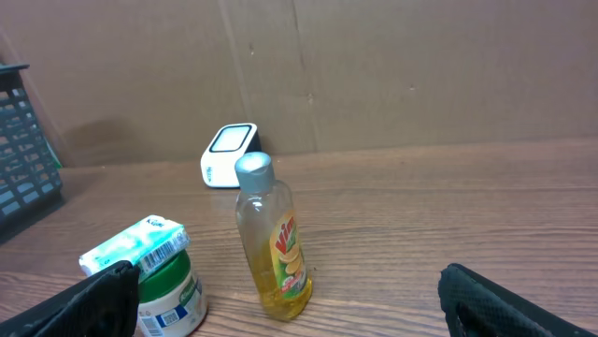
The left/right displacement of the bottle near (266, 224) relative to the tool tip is 26 millimeters left.
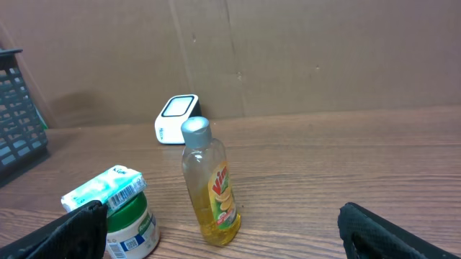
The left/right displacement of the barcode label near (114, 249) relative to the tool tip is 138 millimeters left.
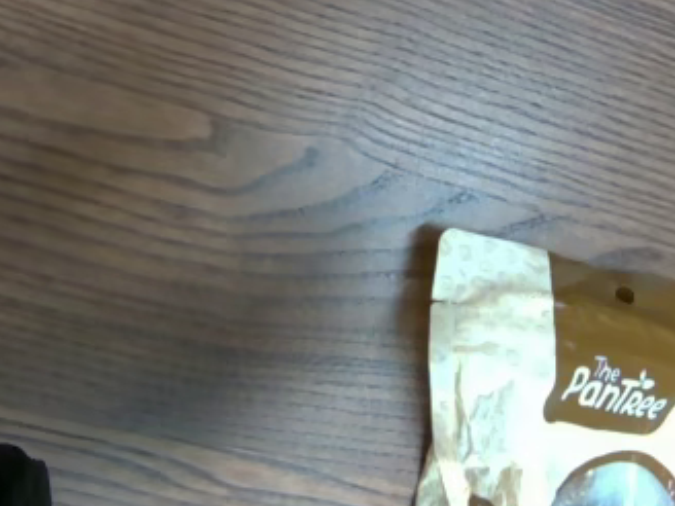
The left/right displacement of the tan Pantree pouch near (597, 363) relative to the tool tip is 84 millimeters right.
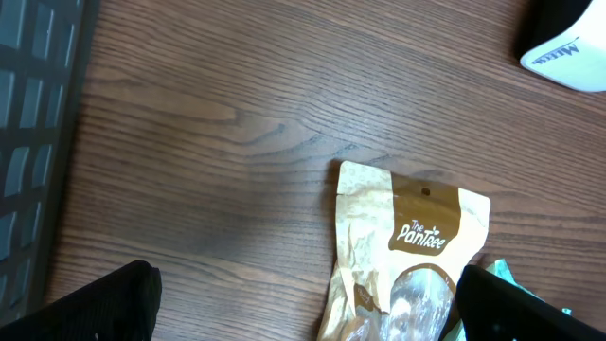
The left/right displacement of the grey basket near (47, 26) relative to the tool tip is 132 millimeters left.
